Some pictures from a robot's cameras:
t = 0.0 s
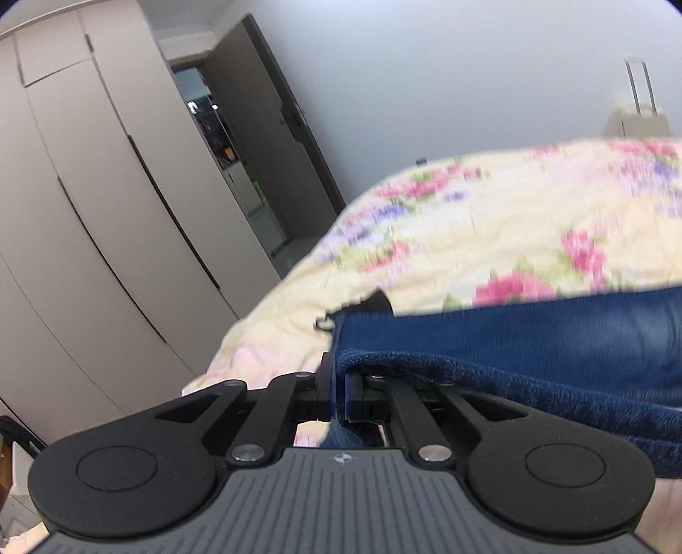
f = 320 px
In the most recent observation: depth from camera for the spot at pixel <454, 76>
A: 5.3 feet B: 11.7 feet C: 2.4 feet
A

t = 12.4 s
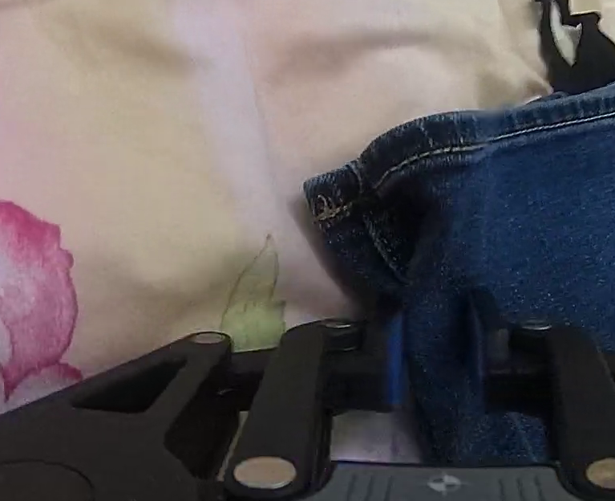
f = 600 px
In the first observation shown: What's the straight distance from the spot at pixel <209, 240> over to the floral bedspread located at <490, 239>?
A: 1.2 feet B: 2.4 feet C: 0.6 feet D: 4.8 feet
D

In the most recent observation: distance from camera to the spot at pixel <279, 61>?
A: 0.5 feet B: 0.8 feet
A

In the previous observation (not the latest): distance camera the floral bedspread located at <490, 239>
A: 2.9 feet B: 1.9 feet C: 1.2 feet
B

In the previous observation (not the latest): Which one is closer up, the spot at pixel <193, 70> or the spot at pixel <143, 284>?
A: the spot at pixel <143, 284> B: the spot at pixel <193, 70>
A

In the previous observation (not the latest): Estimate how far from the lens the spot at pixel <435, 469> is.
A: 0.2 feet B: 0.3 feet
A

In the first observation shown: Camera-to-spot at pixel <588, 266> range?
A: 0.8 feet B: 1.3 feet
B

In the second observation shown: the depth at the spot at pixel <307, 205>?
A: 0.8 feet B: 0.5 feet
B

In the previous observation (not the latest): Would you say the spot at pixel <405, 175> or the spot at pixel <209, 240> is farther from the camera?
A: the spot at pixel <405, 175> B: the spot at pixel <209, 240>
B

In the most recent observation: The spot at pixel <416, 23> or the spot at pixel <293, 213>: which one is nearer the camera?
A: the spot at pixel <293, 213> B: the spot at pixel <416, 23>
A

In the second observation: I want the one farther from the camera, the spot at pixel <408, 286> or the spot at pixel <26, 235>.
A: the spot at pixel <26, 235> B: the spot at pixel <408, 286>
B

